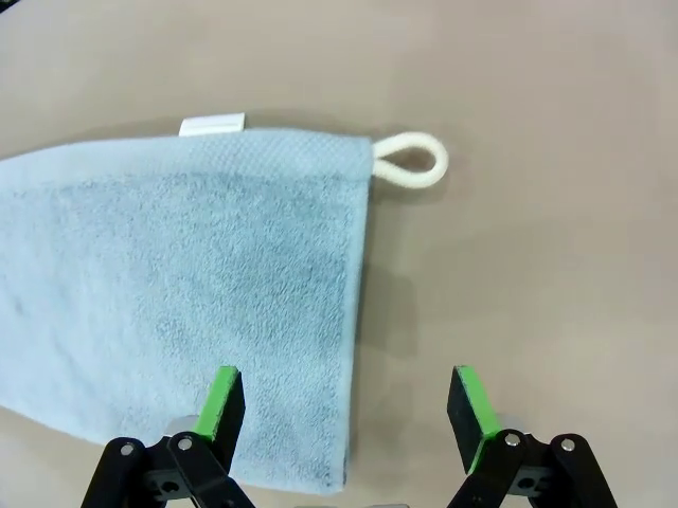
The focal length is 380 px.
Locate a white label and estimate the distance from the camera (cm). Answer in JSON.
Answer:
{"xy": [213, 126], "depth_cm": 15.6}

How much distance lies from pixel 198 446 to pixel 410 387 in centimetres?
11.3

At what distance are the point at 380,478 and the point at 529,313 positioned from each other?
0.397ft

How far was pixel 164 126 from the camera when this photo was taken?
16.2 centimetres

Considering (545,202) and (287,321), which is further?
(287,321)

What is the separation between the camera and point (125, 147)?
0.156 metres

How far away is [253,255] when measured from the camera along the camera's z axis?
16.9cm

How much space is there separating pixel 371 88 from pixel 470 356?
128 mm

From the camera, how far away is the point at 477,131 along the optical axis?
0.148m

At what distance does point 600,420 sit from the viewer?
6.76 inches

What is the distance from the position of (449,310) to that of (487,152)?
7.1 cm

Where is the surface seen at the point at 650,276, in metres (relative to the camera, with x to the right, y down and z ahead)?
(0.159, 0.007, 0.151)

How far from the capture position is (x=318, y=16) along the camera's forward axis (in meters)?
0.143

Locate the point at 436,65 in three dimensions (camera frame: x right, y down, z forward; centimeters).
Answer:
(4.0, -8.3, 14.3)

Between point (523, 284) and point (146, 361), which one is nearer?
point (523, 284)

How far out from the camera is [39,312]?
194 mm

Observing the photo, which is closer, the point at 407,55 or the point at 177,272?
the point at 407,55

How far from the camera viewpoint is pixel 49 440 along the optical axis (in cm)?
22.7
